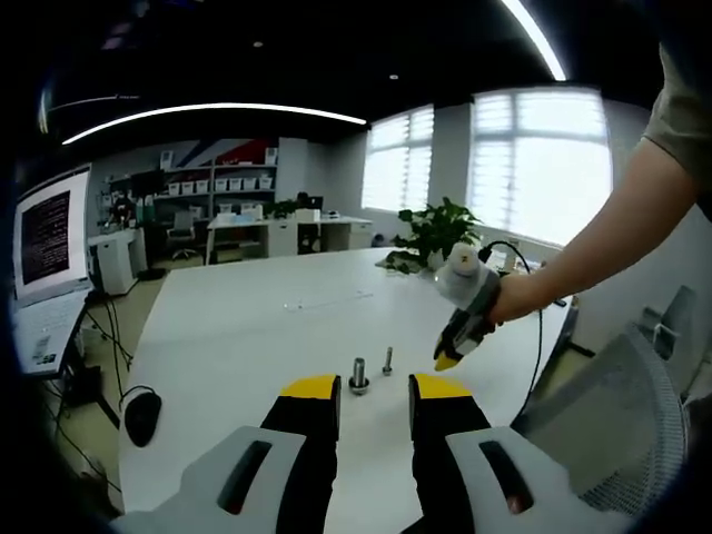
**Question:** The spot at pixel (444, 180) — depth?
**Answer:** 2.87 metres

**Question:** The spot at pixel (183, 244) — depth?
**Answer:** 3.88 metres

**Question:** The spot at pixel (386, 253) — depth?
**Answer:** 1.49 metres

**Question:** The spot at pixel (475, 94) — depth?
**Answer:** 2.19 metres

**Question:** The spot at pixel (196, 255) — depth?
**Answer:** 3.84 metres

